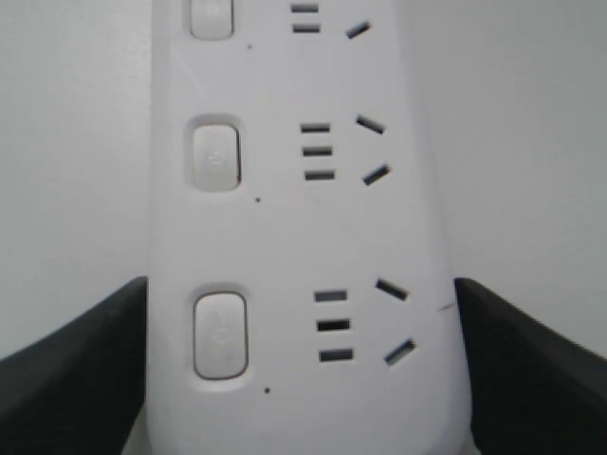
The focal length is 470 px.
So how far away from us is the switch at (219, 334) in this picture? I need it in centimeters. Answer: Looks like 10.5 cm.
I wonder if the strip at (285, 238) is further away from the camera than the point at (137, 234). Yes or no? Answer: No.
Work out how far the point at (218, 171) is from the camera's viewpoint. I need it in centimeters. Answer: Around 11.4 cm.
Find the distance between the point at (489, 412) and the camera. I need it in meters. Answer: Close to 0.107 m.
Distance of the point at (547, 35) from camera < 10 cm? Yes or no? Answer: No.
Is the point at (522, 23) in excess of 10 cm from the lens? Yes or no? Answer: Yes.
